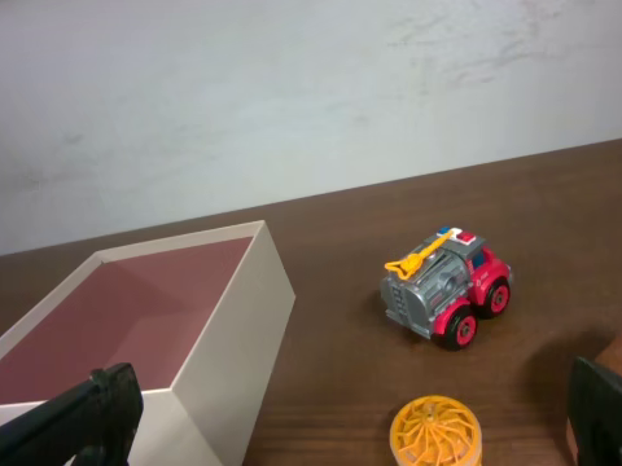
I wonder if the surface at (x=621, y=350) is further away from the camera than the yellow wheel near (x=438, y=434).
[A] Yes
[B] No
B
Quick one: depth of the surface at (x=101, y=238)?
[A] 61.8 inches
[B] 125.1 inches
[C] 30.5 inches
C
Please tell me the depth of the surface at (x=178, y=348) as seen from the camera.
[A] 11.5 inches
[B] 16.5 inches
[C] 7.9 inches
B
Is the distance from the camera to the surface at (x=575, y=258) greater than the distance to the surface at (x=496, y=60)?
[A] No
[B] Yes
A
